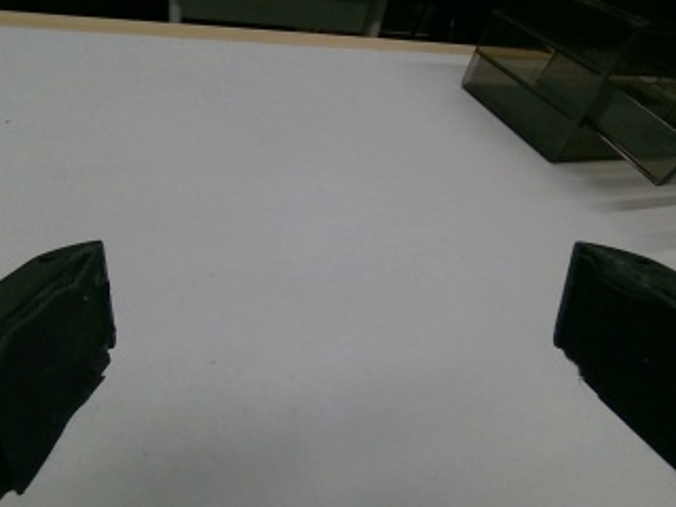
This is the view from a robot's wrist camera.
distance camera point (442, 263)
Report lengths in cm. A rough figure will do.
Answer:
Approx. 25 cm
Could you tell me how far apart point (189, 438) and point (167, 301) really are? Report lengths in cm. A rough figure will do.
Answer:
Approx. 6 cm
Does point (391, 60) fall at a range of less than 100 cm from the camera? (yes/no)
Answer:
Yes
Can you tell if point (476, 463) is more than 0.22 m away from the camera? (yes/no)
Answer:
No
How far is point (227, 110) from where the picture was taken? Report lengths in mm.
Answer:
Approx. 315 mm
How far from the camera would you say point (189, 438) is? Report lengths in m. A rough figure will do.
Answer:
Approx. 0.15 m
